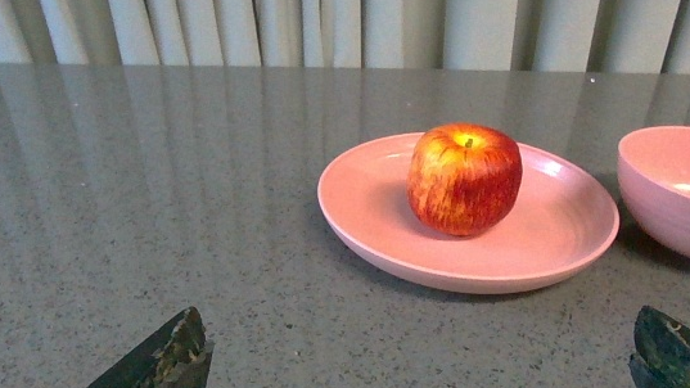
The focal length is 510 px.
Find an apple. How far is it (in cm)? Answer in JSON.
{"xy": [463, 185], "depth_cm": 29.5}
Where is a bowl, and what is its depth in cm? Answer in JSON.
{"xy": [671, 163], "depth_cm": 37.5}
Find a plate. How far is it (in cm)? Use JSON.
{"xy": [560, 225], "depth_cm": 34.2}
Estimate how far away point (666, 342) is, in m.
0.088
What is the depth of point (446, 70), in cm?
73.1
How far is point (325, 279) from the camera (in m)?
0.297
